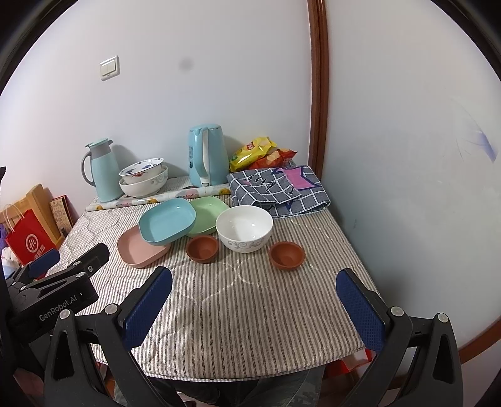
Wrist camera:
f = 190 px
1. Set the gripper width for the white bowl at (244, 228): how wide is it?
11.8 cm
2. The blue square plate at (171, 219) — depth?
45.1 cm
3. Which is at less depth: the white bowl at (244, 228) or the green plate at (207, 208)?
the white bowl
